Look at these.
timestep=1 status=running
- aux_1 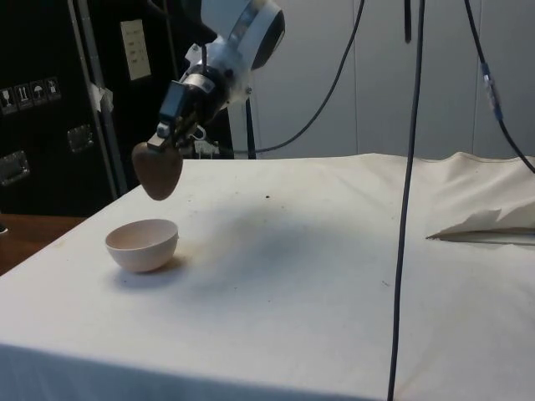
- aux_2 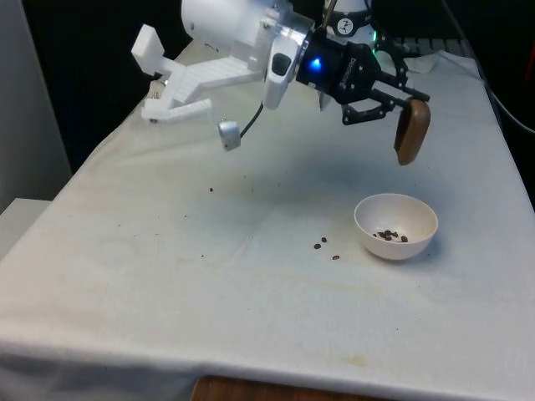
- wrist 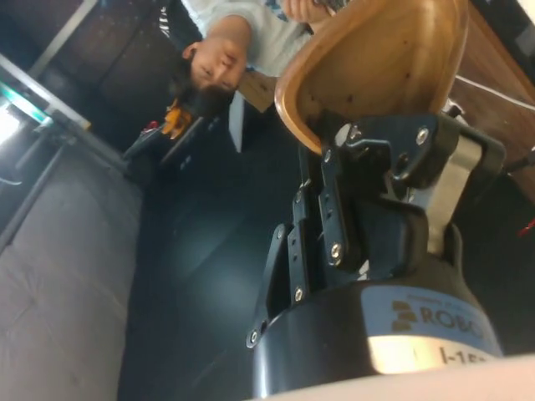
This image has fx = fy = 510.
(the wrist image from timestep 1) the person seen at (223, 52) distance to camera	1.43 m
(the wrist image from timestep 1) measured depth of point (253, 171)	2.73 m
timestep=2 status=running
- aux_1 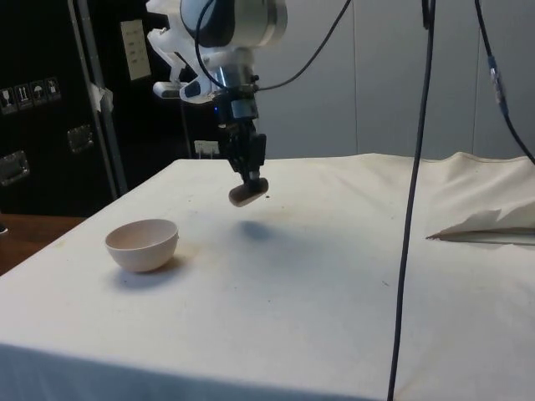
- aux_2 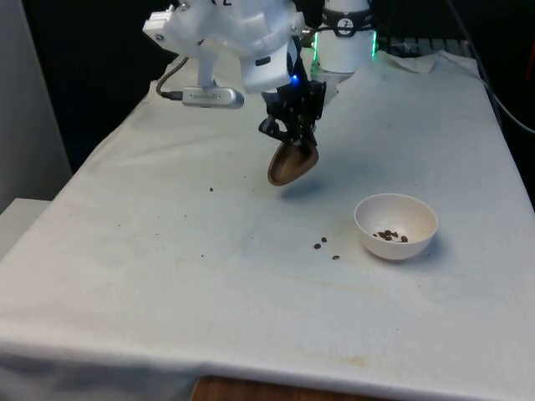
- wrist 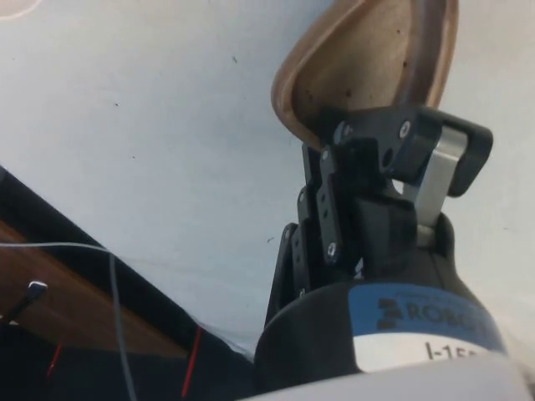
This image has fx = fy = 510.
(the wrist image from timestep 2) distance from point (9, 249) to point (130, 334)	0.38 m
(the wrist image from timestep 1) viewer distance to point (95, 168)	3.51 m
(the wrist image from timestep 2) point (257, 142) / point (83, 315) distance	0.79 m
